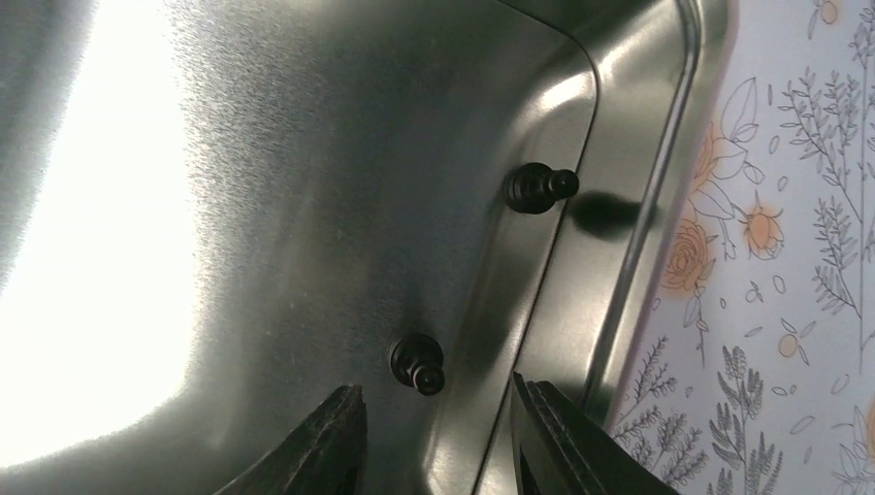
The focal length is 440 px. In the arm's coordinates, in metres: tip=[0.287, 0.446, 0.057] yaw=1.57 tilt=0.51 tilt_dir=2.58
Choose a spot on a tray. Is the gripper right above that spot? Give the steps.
Tray: pixel (124, 259)
Going straight down, the gripper lands at: (425, 377)
Gap right in the image ≈ -0.078 m
Gap up in the image ≈ 0.033 m
Image right, in the arm's axes = (cos(yaw), sin(yaw)) = (cos(1.57), sin(1.57)) = (0.001, 1.000)
Image up, in the arm's axes = (-sin(yaw), cos(yaw)) = (-1.000, 0.001)
Move = gap right · image right + gap up · image up = -0.078 · (0.001, 1.000) + 0.033 · (-1.000, 0.001) = (-0.033, -0.078) m
Goal = tip + move = (0.287, 0.446) + (-0.033, -0.078) = (0.254, 0.368) m
Length of the move = √((-0.033)² + (-0.078)²) = 0.085 m
Lined up (within 0.02 m)? 0.085 ≥ 0.02, so no
